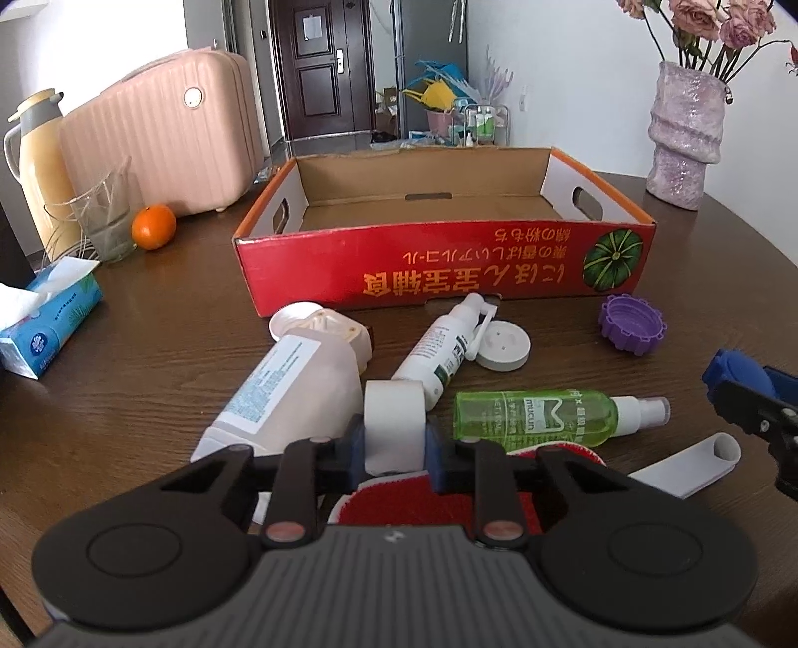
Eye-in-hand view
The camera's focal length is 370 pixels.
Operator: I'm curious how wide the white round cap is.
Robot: 0.033m
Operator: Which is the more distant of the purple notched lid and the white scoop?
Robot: the purple notched lid
